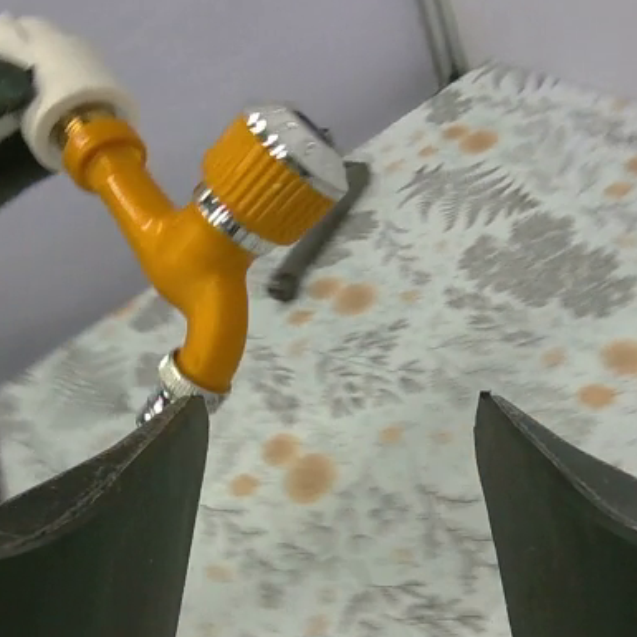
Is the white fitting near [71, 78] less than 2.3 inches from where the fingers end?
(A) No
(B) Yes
A
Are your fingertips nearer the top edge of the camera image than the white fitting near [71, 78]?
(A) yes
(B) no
B
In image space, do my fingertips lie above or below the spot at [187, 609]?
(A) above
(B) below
A
